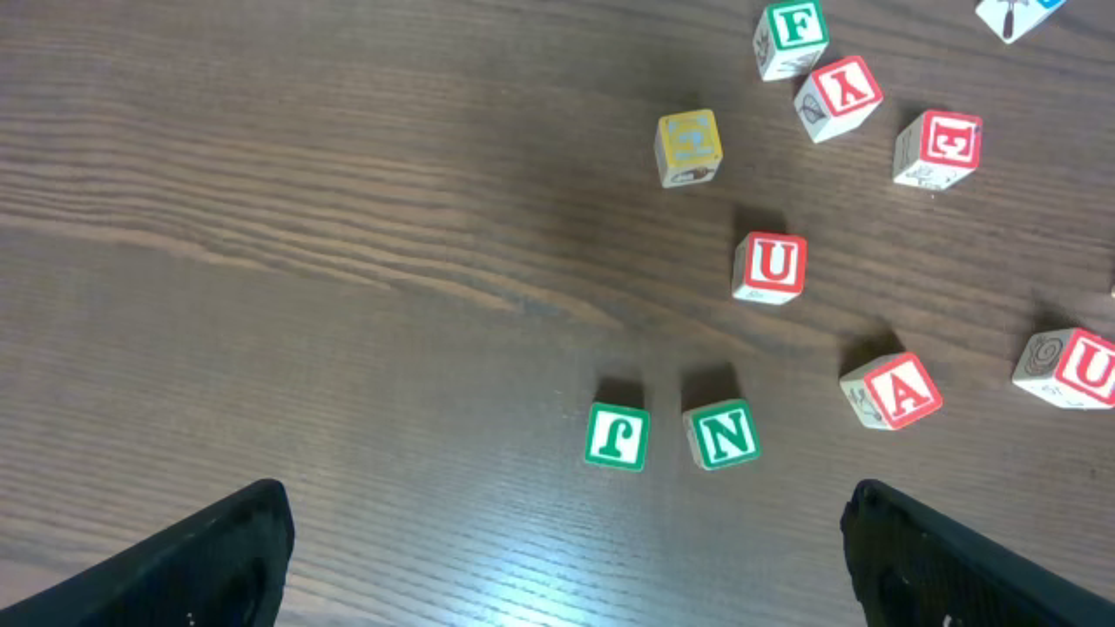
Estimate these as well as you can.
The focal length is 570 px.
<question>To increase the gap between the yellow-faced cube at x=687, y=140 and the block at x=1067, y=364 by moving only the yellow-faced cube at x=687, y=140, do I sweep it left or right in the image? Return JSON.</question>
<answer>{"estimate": "left"}</answer>
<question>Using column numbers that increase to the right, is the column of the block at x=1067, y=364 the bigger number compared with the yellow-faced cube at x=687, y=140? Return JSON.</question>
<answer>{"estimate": "yes"}</answer>
